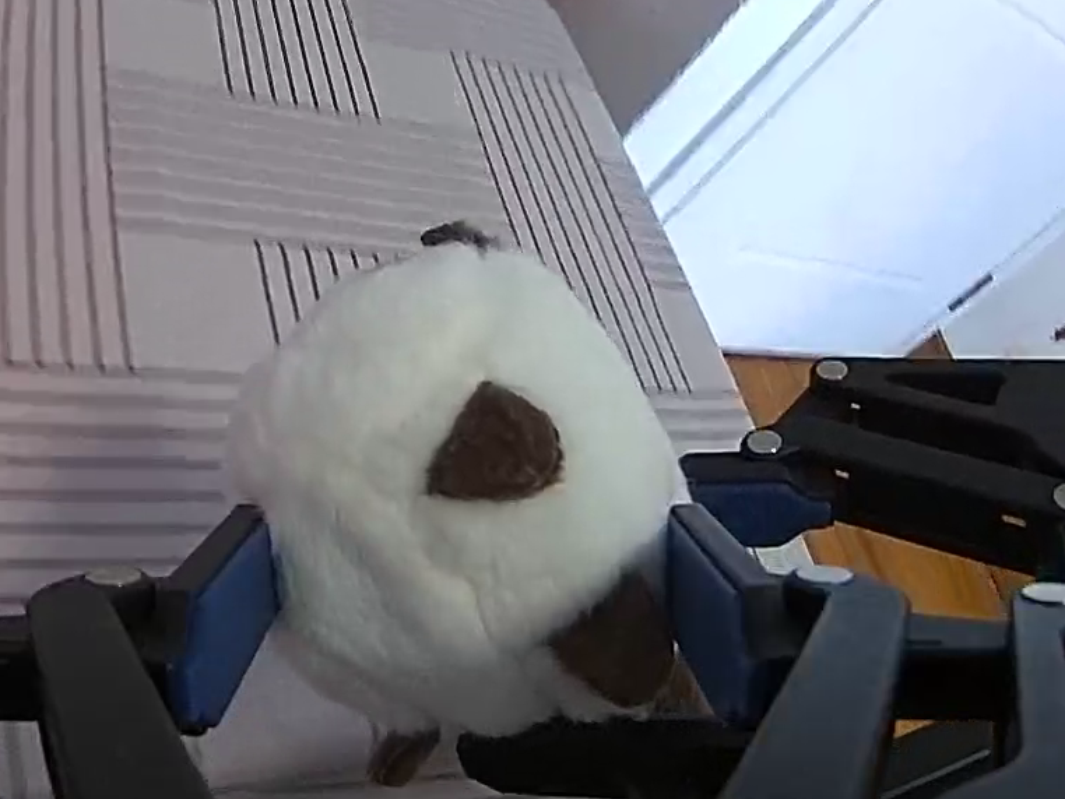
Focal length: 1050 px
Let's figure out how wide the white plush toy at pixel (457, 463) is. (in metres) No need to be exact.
0.06
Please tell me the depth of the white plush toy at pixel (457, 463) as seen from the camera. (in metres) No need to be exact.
0.14
